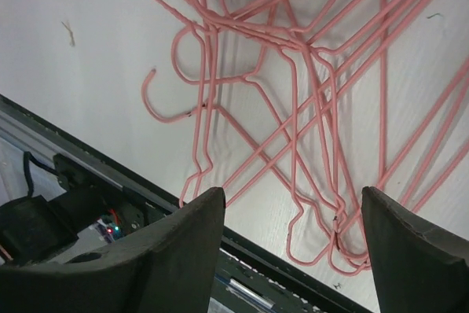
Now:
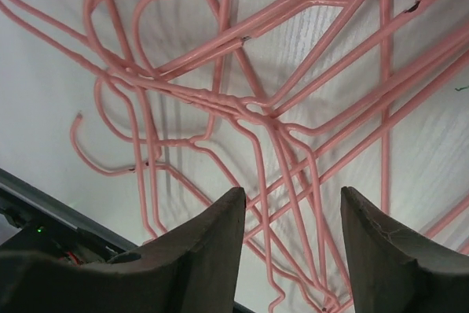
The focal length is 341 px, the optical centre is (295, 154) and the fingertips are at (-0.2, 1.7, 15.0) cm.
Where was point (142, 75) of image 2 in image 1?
[222, 17]
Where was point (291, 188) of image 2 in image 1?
[318, 103]
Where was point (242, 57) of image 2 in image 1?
[288, 6]
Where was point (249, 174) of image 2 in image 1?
[283, 104]
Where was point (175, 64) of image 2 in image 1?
[245, 9]
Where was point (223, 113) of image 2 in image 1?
[273, 44]
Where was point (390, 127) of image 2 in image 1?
[387, 45]
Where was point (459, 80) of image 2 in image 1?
[429, 10]
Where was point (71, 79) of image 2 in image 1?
[156, 37]
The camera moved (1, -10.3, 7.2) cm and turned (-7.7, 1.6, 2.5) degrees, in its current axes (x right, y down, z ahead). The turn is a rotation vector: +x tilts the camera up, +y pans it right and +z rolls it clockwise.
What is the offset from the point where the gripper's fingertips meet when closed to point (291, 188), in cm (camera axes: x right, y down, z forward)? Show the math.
Same point in image 1: (318, 103)
Lens distortion: small
Corrected for the turn = (318, 103) rotated by (7.7, -1.6, -2.5) degrees = (306, 54)
Disparity in y = 54 − 188 = -134 px
Pixels from centre = 54 − 154 = -100 px
Depth = (focal length × move down − pixels from centre × move ahead) / disparity = (341 × (-10.3) − (-100) × 7.2) / (-134) = (-3512.3 − (-720)) / (-134) = -2792.3 / (-134) = 20.8 cm
Right of the camera = (x − centre x) × depth / focal length = (291 − 295) × 20.8 / 341 = -0.2 cm
Down from the camera = (y − centre y) × depth / focal length = (188 − 154) × 20.8 / 341 = 2.1 cm
Offset = (right, down, depth) − fingertips = (-0.2, 2.1, 20.8) − (-0.2, 1.7, 15.0) = (0.0, 0.4, 5.8) cm
If I closed now, would that point be between the fingertips? no
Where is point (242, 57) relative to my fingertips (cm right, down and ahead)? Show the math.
Same point in image 1: (288, 6)
Lens distortion: small
Corrected for the turn = (288, 6) rotated by (7.7, -1.6, -2.5) degrees = (270, -52)
Disparity in y = -52 − 57 = -109 px
Pixels from centre = -52 − 154 = -206 px
Depth = (focal length × move down − pixels from centre × move ahead) / disparity = (341 × (-10.3) − (-206) × 7.2) / (-109) = (-3512.3 − (-1483.2)) / (-109) = -2029.1 / (-109) = 18.6 cm
Right of the camera = (x − centre x) × depth / focal length = (242 − 295) × 18.6 / 341 = -2.9 cm
Down from the camera = (y − centre y) × depth / focal length = (57 − 154) × 18.6 / 341 = -5.3 cm
Offset = (right, down, depth) − fingertips = (-2.9, -5.3, 18.6) − (-0.2, 1.7, 15.0) = (-2.7, -7.0, 3.6) cm
If I closed now, would that point be between the fingertips? no
